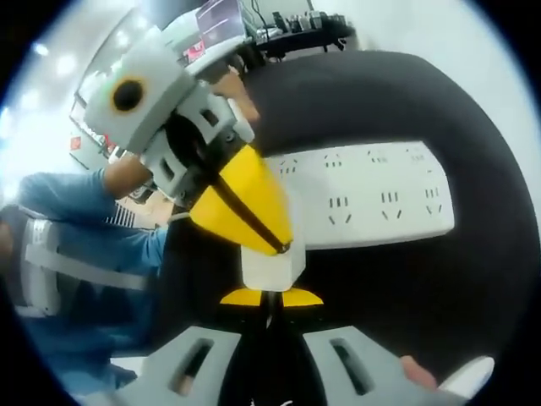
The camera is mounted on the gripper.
foreground pick, the spot at pixel <220, 199> vs the spot at pixel <411, 201>: The spot at pixel <220, 199>.
viewer distance to the spot at pixel <215, 179>: 9.8 centimetres.
3D distance between the spot at pixel <215, 179> and the spot at pixel <404, 292>: 17.5 centimetres.
